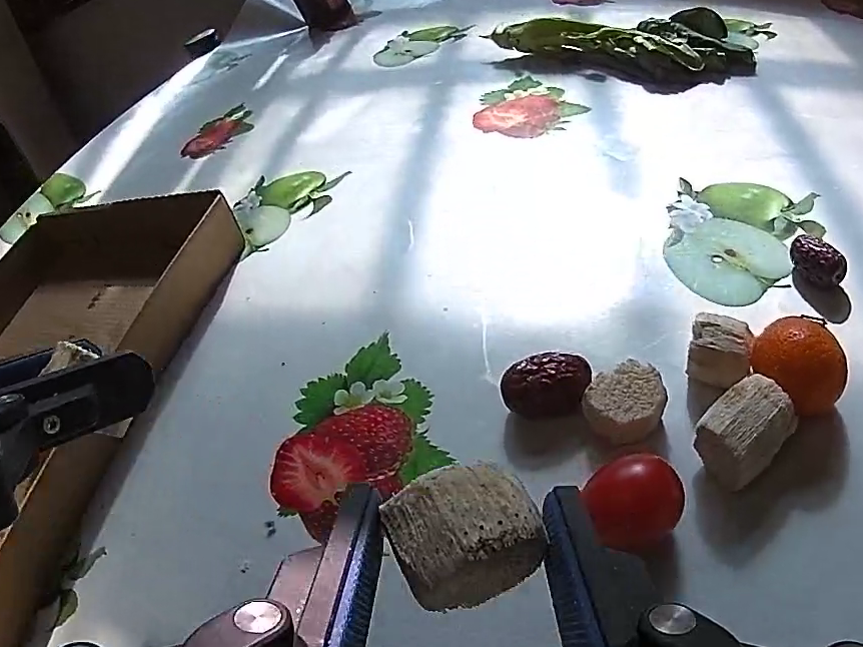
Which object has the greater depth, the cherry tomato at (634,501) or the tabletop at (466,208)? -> The tabletop.
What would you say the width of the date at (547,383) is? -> Approximately 3.1 centimetres.
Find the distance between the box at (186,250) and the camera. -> Approximately 28.5 centimetres.
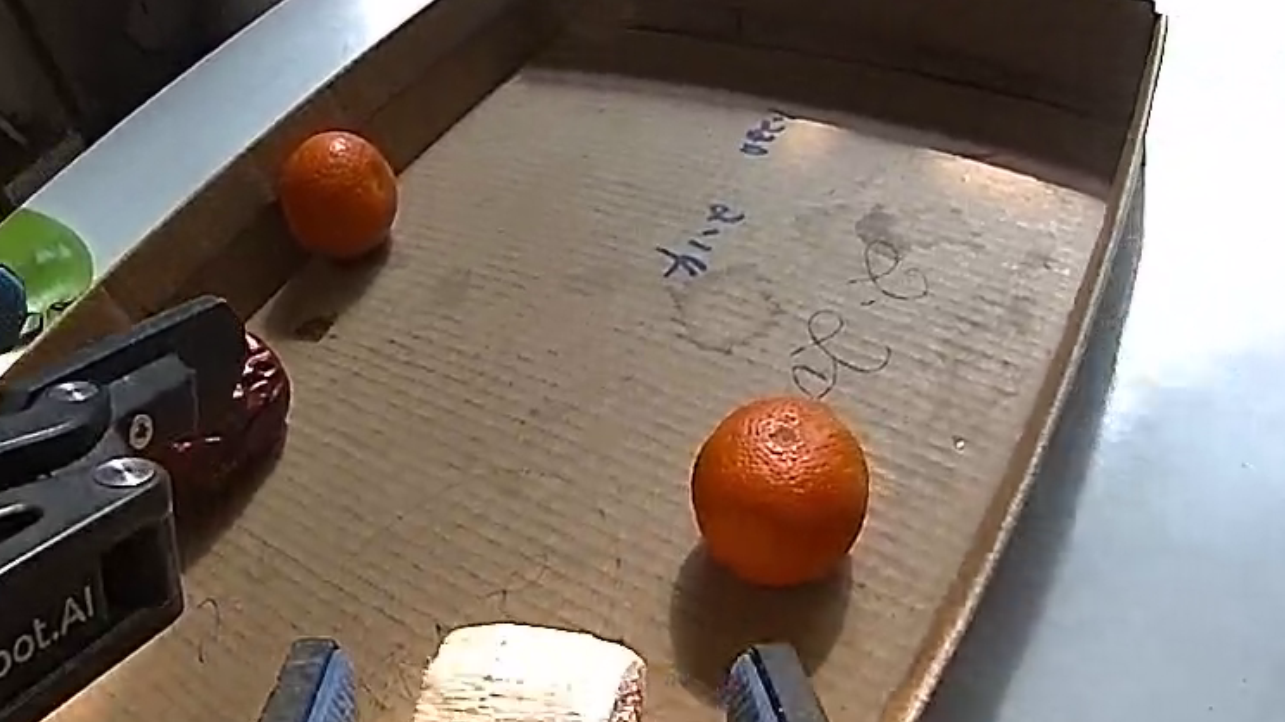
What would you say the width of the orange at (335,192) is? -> Approximately 3.2 centimetres.
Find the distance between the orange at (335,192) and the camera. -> Approximately 26.5 centimetres.
